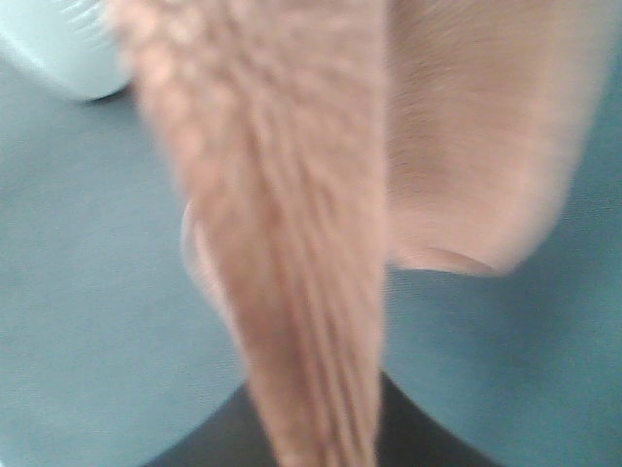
Query: How far away from the viewer does the spot at pixel column 607, row 166 sit, in meters?
Result: around 0.375 m
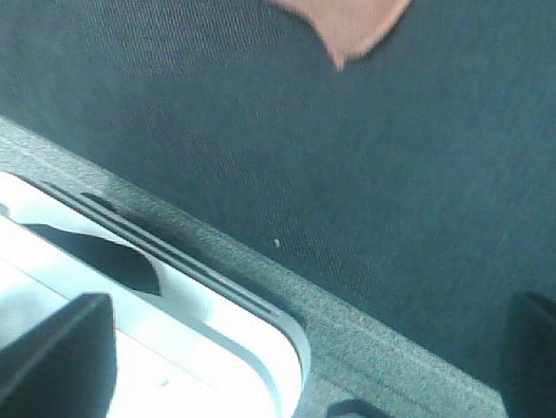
Query: How far away from the viewer does the spot at pixel column 282, row 278 sit, in meters?
Result: around 0.324 m
